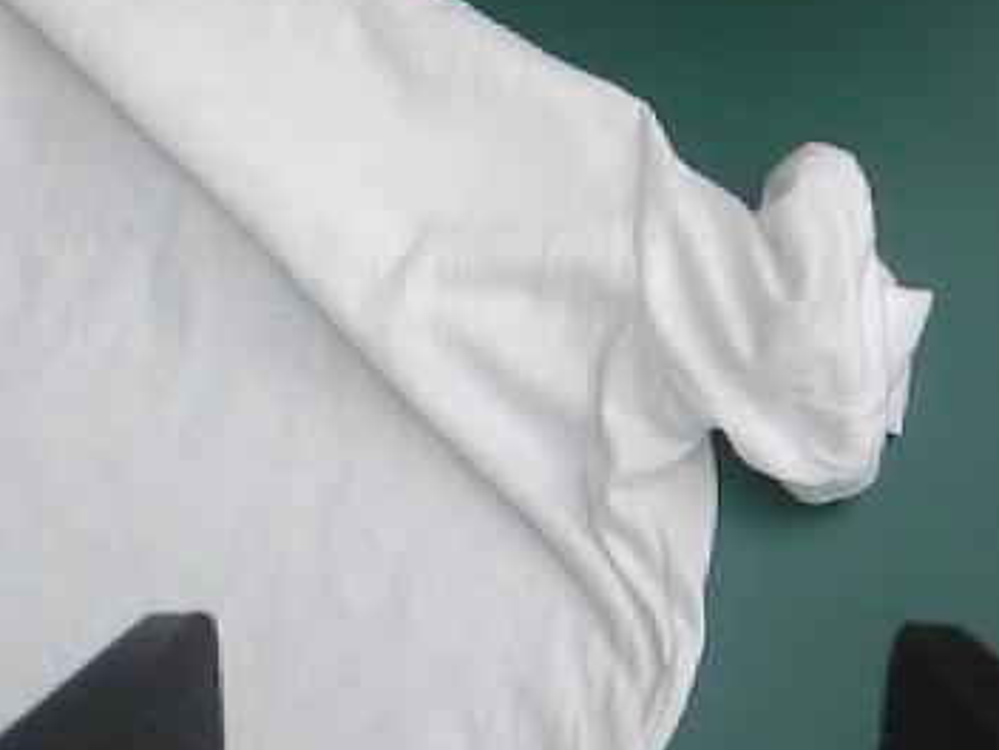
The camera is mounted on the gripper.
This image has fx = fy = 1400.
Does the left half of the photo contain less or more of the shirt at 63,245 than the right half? more
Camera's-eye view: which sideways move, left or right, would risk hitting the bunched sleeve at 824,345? right
